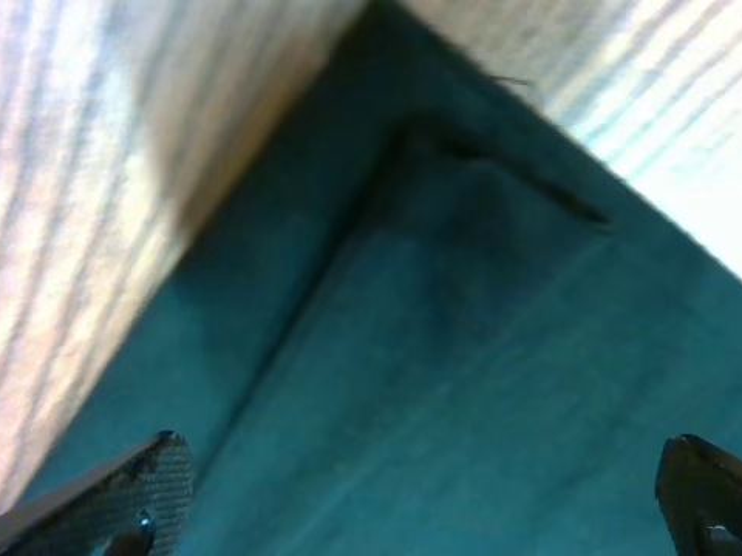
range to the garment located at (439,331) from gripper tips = 75 mm
